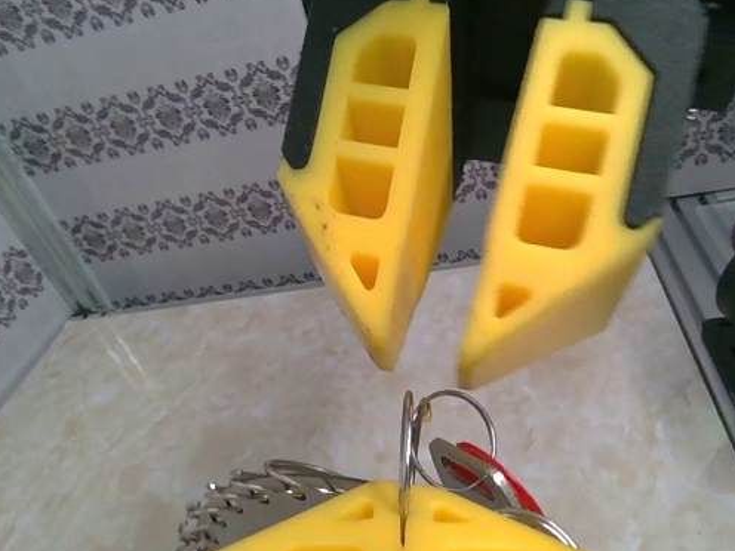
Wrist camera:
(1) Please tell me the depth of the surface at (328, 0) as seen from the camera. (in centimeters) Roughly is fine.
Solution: 11 centimeters.
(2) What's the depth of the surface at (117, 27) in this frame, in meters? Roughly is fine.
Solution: 0.62 meters.
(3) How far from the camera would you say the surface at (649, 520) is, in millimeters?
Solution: 359 millimeters.
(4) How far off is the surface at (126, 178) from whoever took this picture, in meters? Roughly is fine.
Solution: 0.73 meters.
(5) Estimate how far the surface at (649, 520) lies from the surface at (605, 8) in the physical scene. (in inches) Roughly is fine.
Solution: 14 inches.
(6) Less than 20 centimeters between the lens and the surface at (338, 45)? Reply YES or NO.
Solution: YES.
